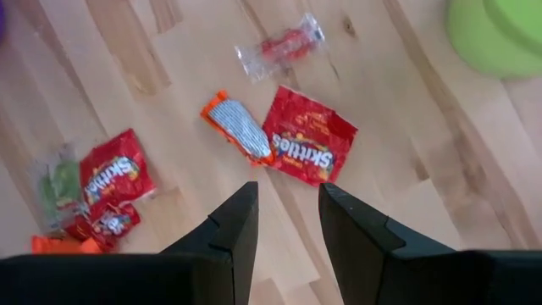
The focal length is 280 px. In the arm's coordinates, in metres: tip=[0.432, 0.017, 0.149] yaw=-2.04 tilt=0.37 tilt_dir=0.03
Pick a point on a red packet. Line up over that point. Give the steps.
Red packet: pixel (311, 135)
Where the gripper would land: (310, 165)
Offset right in the image ≈ 0.001 m
Offset up in the image ≈ 0.027 m
Image right, in the arm's axes = (cos(yaw), sin(yaw)) = (cos(-2.04), sin(-2.04)) = (-0.452, -0.892)
Image up, in the arm's axes = (-sin(yaw), cos(yaw)) = (0.892, -0.452)
Move = offset right * image right + offset up * image up = 0.001 * (-0.452, -0.892) + 0.027 * (0.892, -0.452) = (0.024, -0.013) m
New position = tip + move = (0.432, 0.017) + (0.024, -0.013) = (0.456, 0.004) m
Length of the move = sqrt(0.024^2 + (-0.013)^2) = 0.027 m
Lined up before moving (within 0.02 m)? 0.027 >= 0.02, so no
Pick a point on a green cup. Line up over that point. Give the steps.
Green cup: pixel (494, 25)
Where the gripper would land: (310, 165)
Offset right in the image ≈ 0.117 m
Offset up in the image ≈ 0.095 m
Image right, in the arm's axes = (cos(yaw), sin(yaw)) = (cos(-2.04), sin(-2.04)) = (-0.452, -0.892)
Image up, in the arm's axes = (-sin(yaw), cos(yaw)) = (0.892, -0.452)
Move = offset right * image right + offset up * image up = 0.117 * (-0.452, -0.892) + 0.095 * (0.892, -0.452) = (0.032, -0.147) m
New position = tip + move = (0.432, 0.017) + (0.032, -0.147) = (0.464, -0.130) m
Length of the move = sqrt(0.032^2 + (-0.147)^2) = 0.150 m
Lined up before moving (within 0.02 m)? 0.150 >= 0.02, so no
